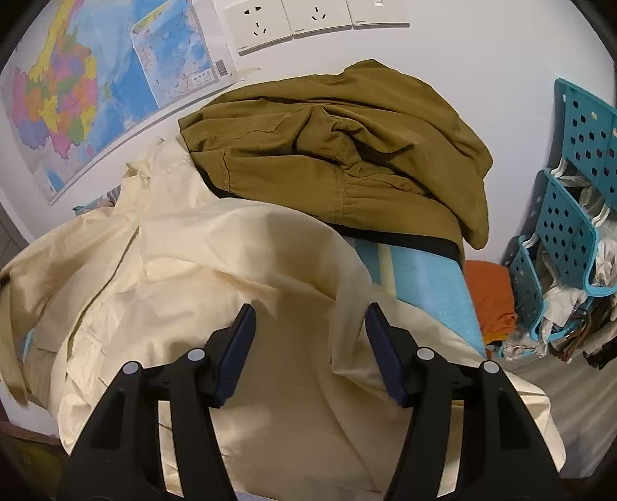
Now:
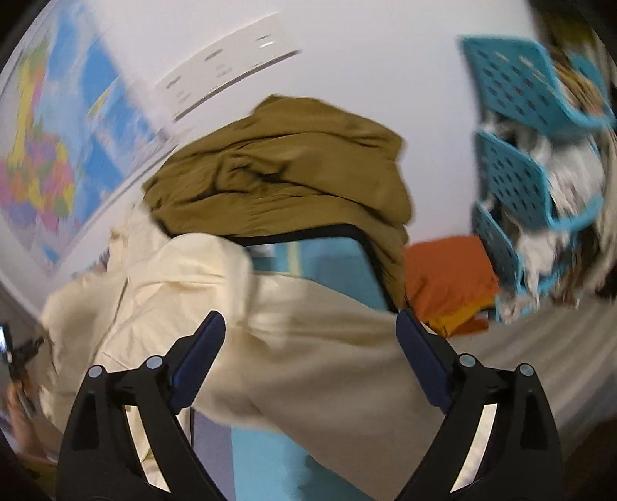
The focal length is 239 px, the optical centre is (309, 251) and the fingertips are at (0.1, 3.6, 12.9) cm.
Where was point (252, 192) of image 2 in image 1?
[348, 167]
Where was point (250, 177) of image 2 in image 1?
[351, 146]
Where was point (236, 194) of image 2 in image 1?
[324, 163]
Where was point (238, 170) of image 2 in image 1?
[340, 133]
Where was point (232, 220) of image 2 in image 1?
[312, 195]
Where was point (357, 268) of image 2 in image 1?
[462, 301]
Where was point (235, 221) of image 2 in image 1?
[317, 197]
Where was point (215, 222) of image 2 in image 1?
[287, 191]
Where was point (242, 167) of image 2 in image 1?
[347, 131]
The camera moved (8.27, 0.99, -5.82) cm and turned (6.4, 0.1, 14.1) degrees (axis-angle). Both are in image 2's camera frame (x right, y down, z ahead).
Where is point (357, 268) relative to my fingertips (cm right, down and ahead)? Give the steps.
Same point in image 1: (462, 301)
Lens distortion: too large to triangulate
Depth ≈ 19.4 cm
Right of the camera = (x − centre x) × depth / focal length = (357 − 309) × 19.4 / 239 = 3.9 cm
Down from the camera = (y − centre y) × depth / focal length = (268 − 251) × 19.4 / 239 = 1.4 cm
Offset = (right, down, depth) − fingertips = (3.9, 1.4, 19.4) − (0.1, 3.6, 12.9) = (3.8, -2.2, 6.5) cm
Would the fingertips close on that exact spot? no
